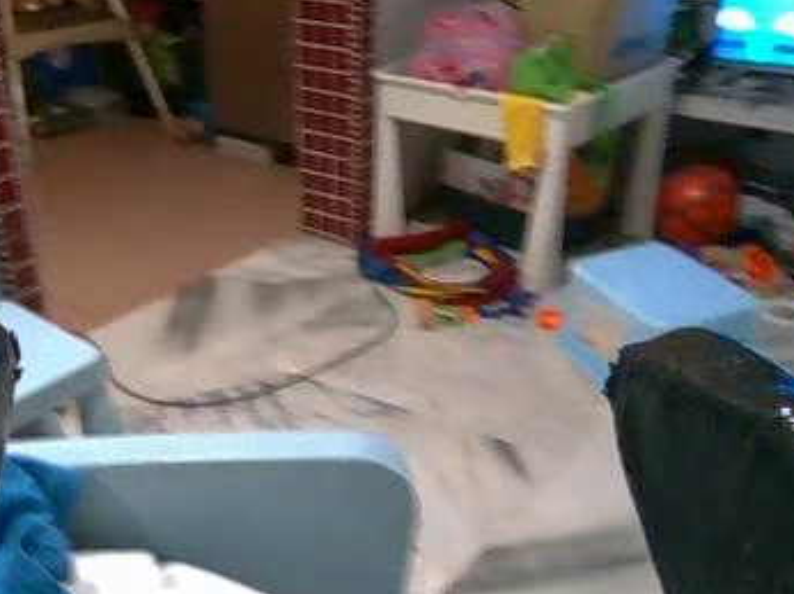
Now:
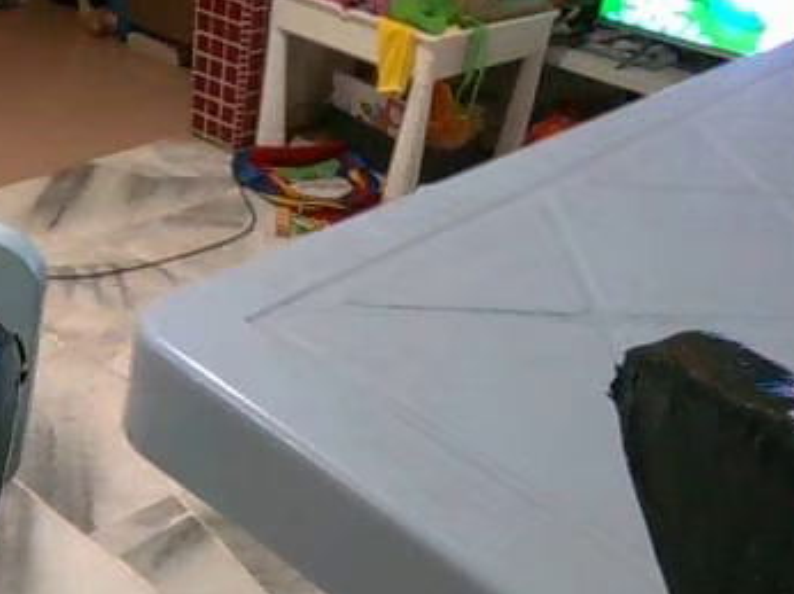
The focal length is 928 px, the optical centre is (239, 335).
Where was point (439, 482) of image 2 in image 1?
out of view
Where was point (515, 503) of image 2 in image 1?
out of view
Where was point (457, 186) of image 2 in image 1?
out of view
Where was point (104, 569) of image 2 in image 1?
out of view
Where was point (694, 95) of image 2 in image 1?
out of view
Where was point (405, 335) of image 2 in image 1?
out of view
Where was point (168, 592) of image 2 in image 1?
out of view
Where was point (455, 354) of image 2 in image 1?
out of view
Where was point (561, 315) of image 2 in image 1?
out of view
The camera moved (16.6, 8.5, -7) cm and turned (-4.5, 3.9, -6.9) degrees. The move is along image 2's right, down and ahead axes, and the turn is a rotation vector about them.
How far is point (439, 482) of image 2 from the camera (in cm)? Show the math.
In image 1: out of view, so can't triangulate
Depth ≈ 21.8 cm
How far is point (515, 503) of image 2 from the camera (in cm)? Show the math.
In image 1: out of view, so can't triangulate
Depth ≈ 21.5 cm
